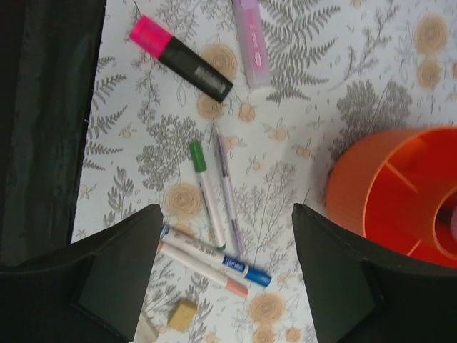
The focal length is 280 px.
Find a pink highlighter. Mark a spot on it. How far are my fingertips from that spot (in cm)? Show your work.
Where the fingertips would meet: at (226, 210), depth ≈ 14.9 cm
Pink highlighter: at (246, 10), depth ≈ 26.7 cm
Ahead = object depth − fingertip depth = 26.7 − 14.9 = 11.8 cm
Right of the fingertips ≈ 1.9 cm
Down from the fingertips ≈ -17.7 cm
Total distance = √(ahead² + right² + down²) = √(11.8² + 1.9² + (-17.7)²) = 21.4 cm
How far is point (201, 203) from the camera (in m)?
0.31
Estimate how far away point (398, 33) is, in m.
0.30
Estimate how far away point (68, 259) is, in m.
0.08
